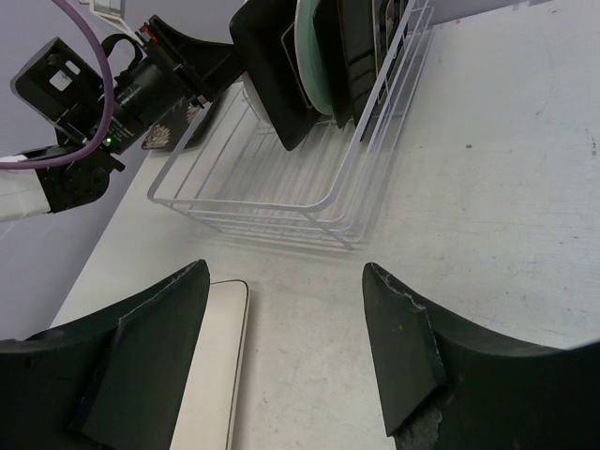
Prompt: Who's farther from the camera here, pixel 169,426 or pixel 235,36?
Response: Pixel 235,36

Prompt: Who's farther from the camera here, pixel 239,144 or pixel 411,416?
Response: Pixel 239,144

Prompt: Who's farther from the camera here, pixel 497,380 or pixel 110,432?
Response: Pixel 110,432

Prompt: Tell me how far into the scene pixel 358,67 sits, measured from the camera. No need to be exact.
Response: ~39 centimetres

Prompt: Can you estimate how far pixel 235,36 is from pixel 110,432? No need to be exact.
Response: ~41 centimetres

